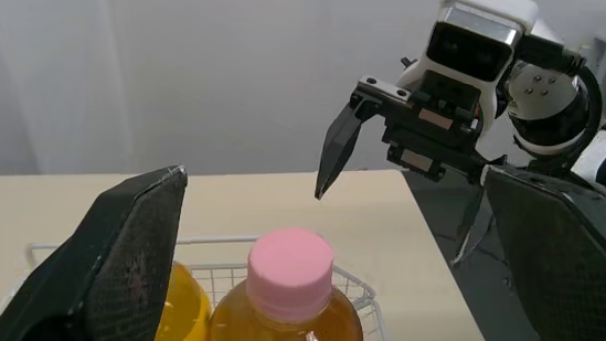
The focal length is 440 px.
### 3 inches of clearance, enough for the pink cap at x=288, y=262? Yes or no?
Yes

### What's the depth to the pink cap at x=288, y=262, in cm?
15.7 centimeters

